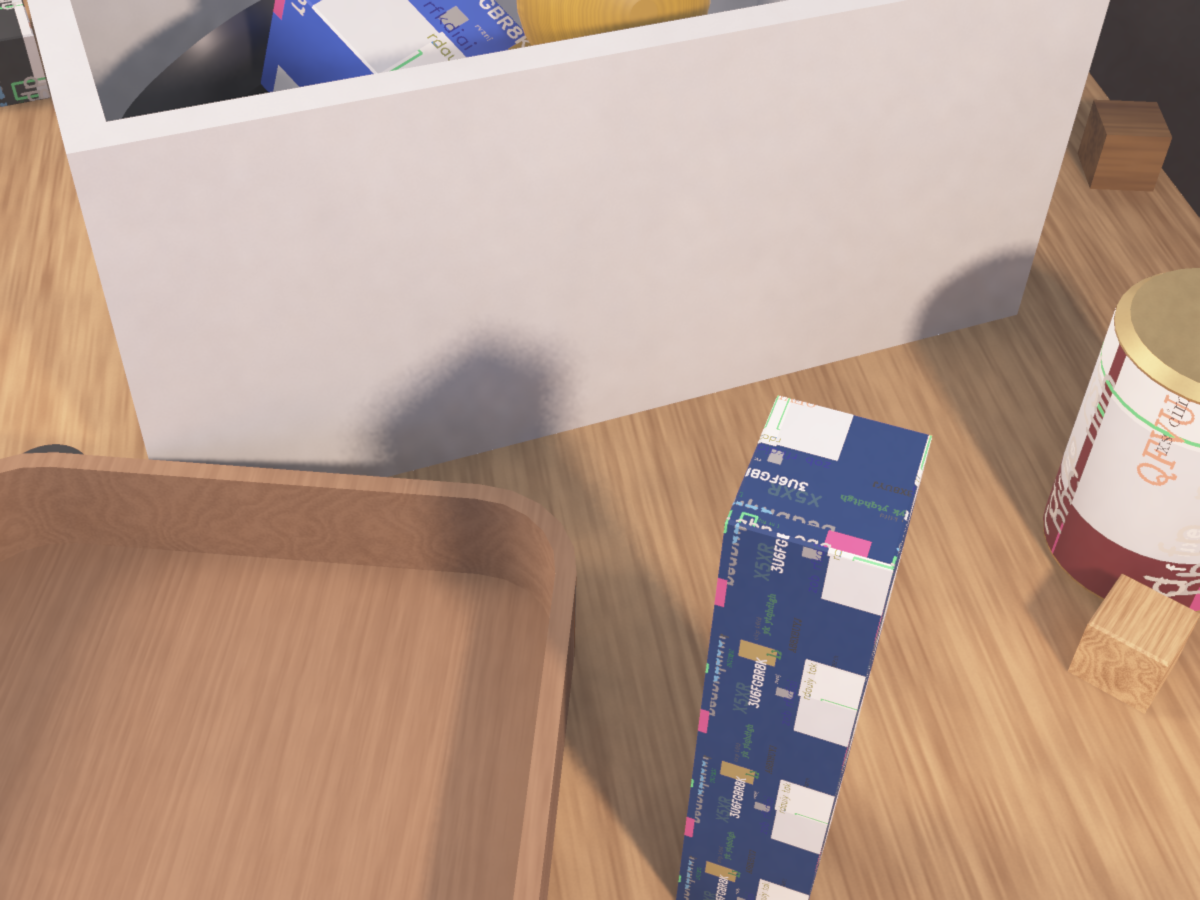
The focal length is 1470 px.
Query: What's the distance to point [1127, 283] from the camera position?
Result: It's roughly 685 millimetres from the lens.
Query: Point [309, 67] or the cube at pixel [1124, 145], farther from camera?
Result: It's the cube at pixel [1124, 145].
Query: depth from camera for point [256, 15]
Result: It's 616 millimetres away.
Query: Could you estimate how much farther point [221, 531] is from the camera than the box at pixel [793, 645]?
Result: About 185 millimetres.
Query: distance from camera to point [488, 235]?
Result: Somewhere near 522 millimetres.
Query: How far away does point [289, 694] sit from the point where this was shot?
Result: That's 506 millimetres.
